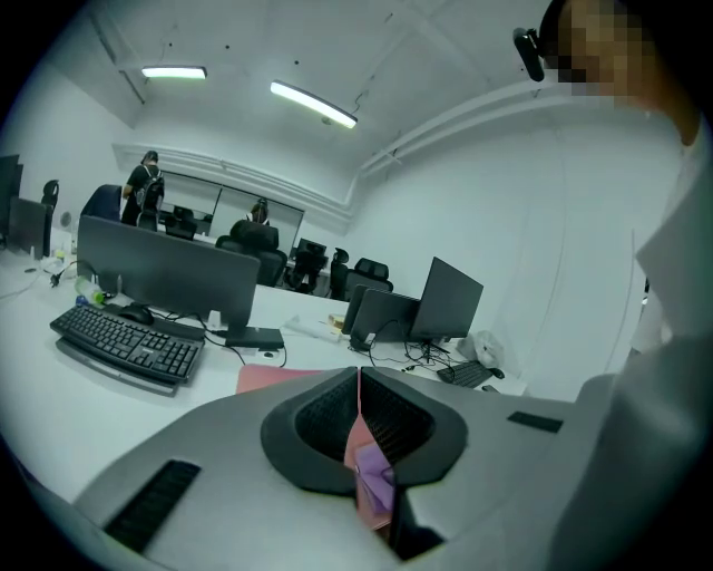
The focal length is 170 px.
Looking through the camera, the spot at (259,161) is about 232.0 cm away.
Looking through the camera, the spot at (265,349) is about 47.0 cm away.
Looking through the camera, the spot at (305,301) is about 106.3 cm away.
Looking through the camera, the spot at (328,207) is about 329.2 cm away.
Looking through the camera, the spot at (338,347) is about 64.5 cm away.
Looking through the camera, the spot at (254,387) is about 31.8 cm away.
